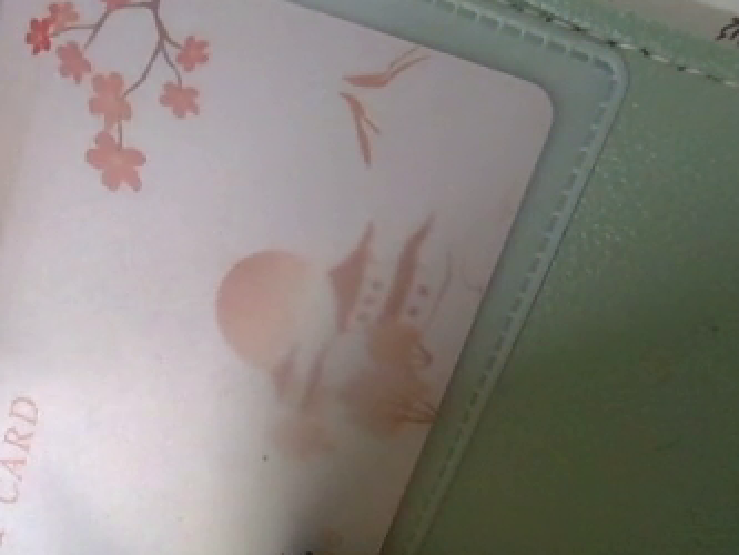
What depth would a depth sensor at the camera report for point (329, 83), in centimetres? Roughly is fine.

9 centimeters

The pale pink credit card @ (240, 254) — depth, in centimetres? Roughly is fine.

9 centimeters

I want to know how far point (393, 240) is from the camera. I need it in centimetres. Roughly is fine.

9 centimeters

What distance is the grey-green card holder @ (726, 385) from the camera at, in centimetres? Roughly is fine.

8 centimeters

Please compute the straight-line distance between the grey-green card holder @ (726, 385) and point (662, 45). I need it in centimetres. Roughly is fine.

3 centimeters

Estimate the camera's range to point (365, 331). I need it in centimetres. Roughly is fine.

9 centimeters

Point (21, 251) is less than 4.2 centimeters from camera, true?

no

